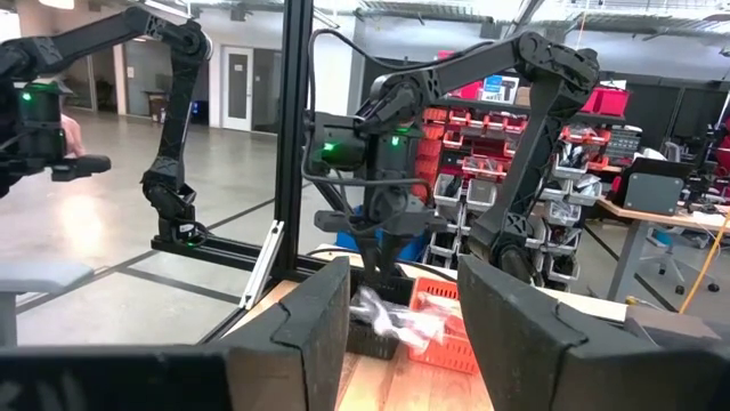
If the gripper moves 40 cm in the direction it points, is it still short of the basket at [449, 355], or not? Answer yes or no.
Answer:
No
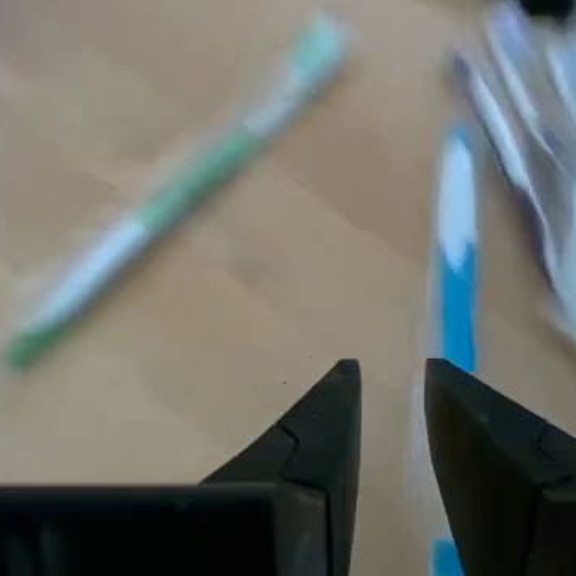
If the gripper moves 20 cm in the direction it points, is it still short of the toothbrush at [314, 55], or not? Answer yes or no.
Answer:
No
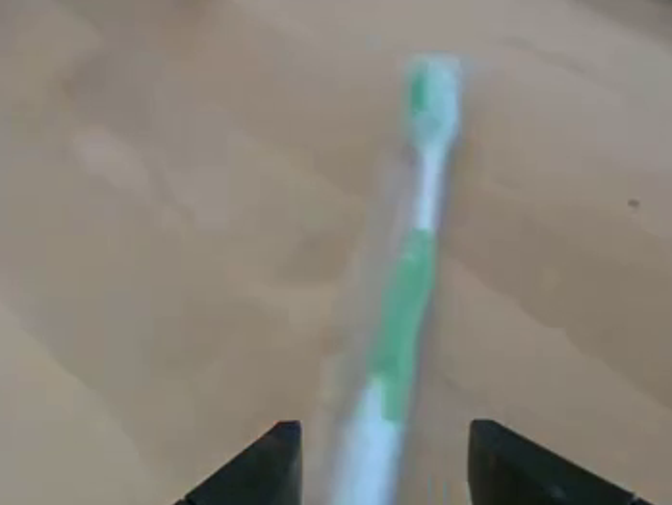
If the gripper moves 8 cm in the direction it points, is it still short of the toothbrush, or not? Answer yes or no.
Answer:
No
